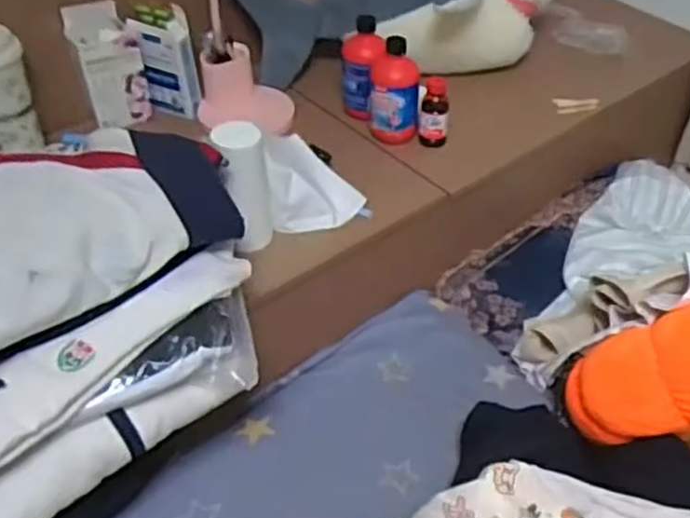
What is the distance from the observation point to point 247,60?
3.806ft

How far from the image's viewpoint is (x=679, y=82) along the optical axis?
131.3 centimetres

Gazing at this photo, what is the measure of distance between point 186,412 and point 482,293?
0.52 metres

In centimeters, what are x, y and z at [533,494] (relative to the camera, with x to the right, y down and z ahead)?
(20.1, 24.9, 73.5)

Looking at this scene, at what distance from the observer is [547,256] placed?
1.15m

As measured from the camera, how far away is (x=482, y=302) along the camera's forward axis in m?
1.09

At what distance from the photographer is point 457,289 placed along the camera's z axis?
1116mm

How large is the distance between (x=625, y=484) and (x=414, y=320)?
37.6 centimetres

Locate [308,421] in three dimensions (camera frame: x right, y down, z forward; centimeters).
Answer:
(-4.2, 20.7, 92.5)

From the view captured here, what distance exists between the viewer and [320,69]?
1224mm

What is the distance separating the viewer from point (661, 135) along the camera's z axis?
54.66 inches

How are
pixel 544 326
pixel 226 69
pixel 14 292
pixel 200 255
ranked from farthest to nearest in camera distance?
pixel 226 69 > pixel 544 326 > pixel 200 255 > pixel 14 292

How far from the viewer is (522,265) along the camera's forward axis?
1.13 m

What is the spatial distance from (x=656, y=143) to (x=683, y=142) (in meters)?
0.10

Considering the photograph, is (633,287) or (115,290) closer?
(115,290)

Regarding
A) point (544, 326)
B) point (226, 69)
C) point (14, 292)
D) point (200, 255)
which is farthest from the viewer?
point (226, 69)

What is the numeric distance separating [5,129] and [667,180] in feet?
3.35

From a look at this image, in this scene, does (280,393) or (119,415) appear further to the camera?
(280,393)

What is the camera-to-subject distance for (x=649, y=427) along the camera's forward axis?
77.7 centimetres

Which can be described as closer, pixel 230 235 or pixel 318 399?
pixel 230 235

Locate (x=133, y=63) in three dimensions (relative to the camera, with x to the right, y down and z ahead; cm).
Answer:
(-30.4, -28.8, 110.8)

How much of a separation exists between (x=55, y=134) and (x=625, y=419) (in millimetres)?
893

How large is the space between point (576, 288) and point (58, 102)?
2.736 ft
